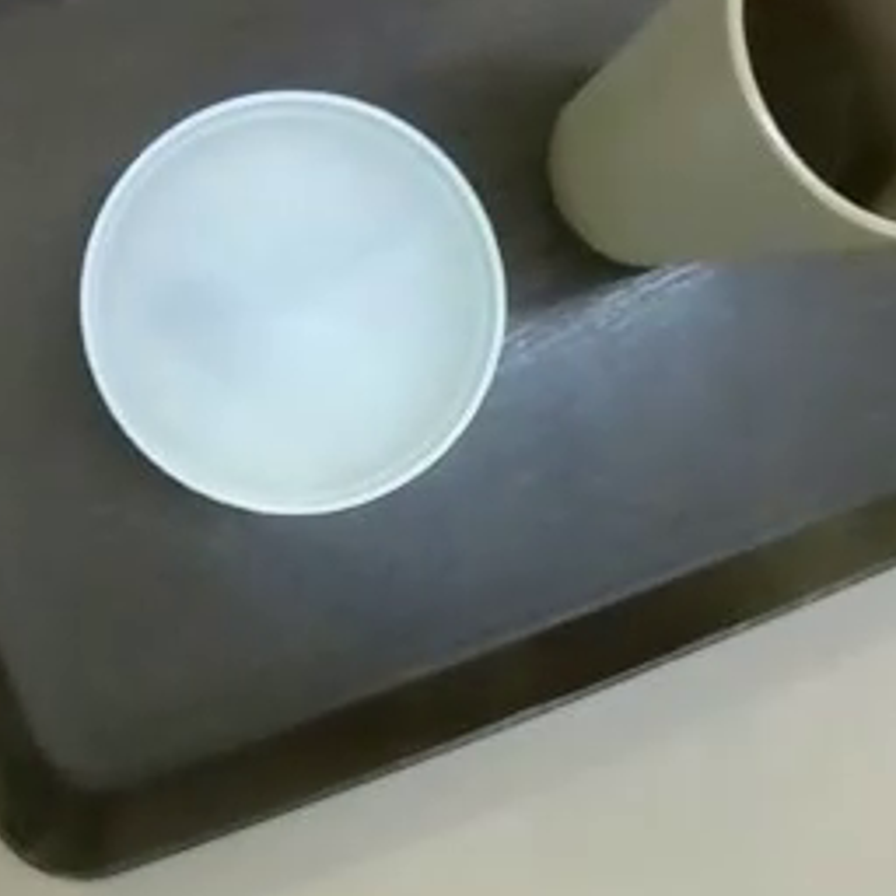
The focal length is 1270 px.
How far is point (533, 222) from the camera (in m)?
0.415
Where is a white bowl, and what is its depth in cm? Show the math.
Position in the image: (292, 285)
Edge pixels: (82, 302), (502, 302)
Size in pixels = 502 - 82 = 420 px
Real size ≈ 12.5 cm
Distance = focal length × real size / size in pixels = 1270 × 12.5 / 420 = 37.8 cm
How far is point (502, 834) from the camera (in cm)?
43.9
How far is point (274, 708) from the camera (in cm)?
40.2
